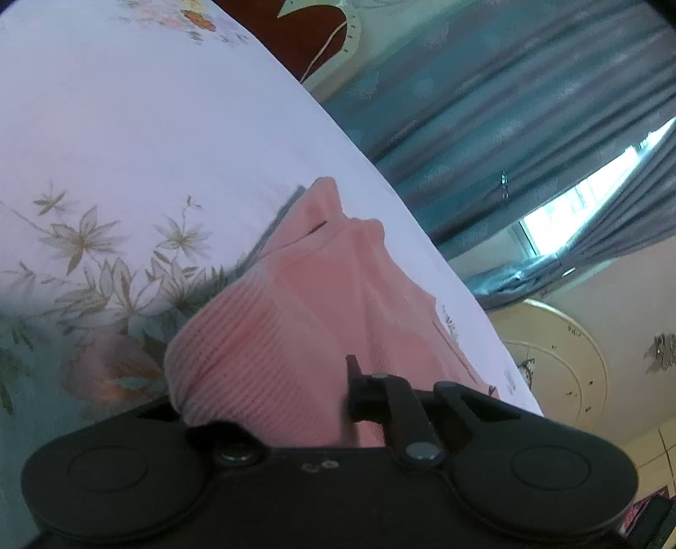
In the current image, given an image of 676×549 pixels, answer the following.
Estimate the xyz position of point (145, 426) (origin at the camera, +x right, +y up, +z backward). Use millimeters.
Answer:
(-45, -34, -61)

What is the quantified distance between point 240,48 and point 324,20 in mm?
1037

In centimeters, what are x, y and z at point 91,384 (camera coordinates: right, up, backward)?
(-7.5, -3.1, -7.4)

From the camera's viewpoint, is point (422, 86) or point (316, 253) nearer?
point (316, 253)

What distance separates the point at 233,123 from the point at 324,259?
136 mm

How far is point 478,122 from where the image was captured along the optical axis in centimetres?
101.7

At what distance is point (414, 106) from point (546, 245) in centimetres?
87.7

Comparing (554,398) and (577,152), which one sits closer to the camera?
(577,152)

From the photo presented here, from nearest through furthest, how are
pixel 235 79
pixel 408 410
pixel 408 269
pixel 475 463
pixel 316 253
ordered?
pixel 475 463, pixel 408 410, pixel 316 253, pixel 235 79, pixel 408 269

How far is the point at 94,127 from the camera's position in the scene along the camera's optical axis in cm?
11.0

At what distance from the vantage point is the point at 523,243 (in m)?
1.278

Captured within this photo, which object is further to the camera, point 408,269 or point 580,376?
point 580,376

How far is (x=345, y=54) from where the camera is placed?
3.435 feet

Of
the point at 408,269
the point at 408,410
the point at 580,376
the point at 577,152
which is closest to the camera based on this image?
the point at 408,410

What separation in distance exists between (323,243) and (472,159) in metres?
1.165

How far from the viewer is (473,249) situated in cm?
132.8

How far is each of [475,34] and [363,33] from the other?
0.475 m

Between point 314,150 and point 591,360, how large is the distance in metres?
1.931

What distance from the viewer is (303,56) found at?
107.0 cm

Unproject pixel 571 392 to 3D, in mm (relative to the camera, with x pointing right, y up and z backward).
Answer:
(1500, -661, -1439)

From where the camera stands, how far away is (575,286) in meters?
1.265

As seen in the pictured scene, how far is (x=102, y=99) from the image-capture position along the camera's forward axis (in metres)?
0.118

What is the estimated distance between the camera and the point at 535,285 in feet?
3.982
